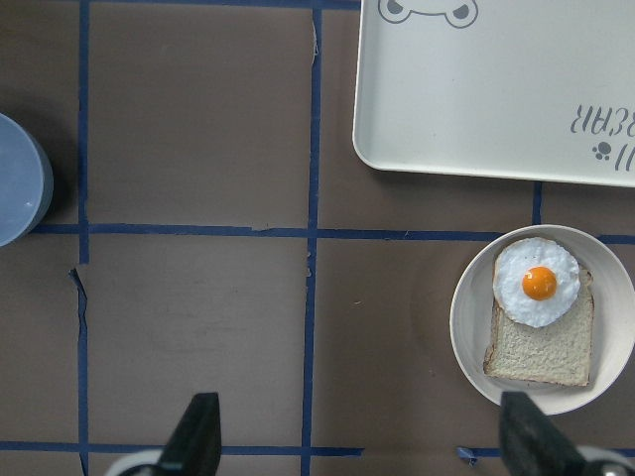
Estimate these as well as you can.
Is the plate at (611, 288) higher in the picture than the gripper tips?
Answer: yes
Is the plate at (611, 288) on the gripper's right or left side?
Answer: right
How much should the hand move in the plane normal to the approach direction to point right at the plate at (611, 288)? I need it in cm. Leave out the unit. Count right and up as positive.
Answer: (28.9, -2.9)
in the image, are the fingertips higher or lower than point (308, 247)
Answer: lower
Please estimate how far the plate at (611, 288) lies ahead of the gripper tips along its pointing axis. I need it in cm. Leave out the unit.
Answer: 31.9
